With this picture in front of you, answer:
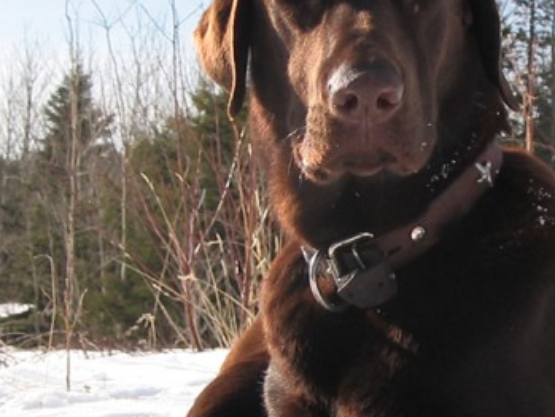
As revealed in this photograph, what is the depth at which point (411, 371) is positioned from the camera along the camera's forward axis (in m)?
2.16

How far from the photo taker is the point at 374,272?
2290 millimetres

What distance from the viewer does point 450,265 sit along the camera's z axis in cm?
229

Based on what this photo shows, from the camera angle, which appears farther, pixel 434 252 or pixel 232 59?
pixel 232 59

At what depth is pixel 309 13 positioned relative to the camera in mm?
2561

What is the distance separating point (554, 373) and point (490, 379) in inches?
7.2

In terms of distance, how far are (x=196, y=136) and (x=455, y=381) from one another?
23.5ft

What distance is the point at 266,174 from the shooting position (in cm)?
287

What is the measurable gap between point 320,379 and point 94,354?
667 cm

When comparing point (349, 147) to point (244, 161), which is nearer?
point (349, 147)

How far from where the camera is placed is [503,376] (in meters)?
2.12

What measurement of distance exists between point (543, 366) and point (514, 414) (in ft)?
0.50

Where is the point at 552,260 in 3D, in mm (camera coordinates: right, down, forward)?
(636, 118, 2331)

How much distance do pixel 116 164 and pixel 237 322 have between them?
7057 mm

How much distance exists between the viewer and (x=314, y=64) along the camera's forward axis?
2407 millimetres

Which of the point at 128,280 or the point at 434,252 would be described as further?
the point at 128,280

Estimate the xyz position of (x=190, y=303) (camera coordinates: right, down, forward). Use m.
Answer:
(-0.65, 0.71, 7.82)

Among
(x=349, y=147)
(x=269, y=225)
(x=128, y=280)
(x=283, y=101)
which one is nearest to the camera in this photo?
(x=349, y=147)

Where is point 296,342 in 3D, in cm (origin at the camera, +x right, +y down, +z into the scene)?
(4, 31, 240)

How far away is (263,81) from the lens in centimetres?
284

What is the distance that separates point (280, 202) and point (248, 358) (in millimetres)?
556

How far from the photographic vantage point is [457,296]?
87.6 inches

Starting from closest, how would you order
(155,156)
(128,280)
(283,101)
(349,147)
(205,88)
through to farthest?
(349,147) → (283,101) → (155,156) → (205,88) → (128,280)
